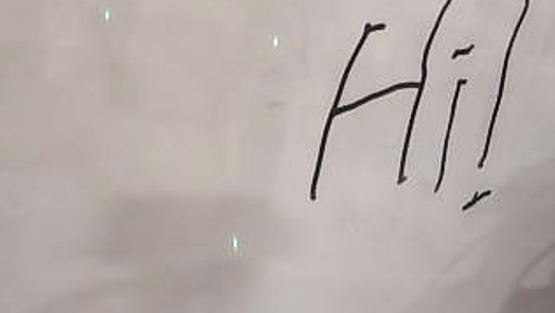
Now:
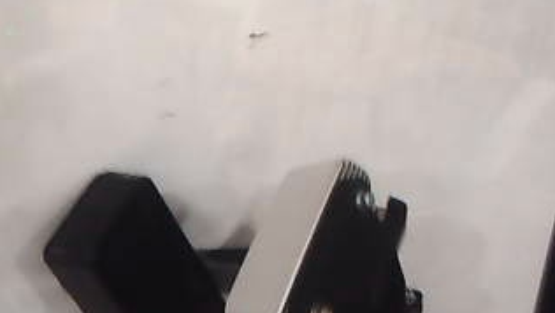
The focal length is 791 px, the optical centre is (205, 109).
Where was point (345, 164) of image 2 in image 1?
moved
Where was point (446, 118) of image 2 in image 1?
out of view
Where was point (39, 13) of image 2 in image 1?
out of view
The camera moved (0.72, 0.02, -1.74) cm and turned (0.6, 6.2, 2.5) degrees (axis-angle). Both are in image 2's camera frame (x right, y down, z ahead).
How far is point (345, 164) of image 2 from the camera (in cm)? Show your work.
Same point in image 1: it moved, so can't triangulate
Estimated depth ≈ 27.8 cm
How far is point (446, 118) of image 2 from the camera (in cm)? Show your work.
Same point in image 1: out of view, so can't triangulate
Estimated depth ≈ 45.0 cm
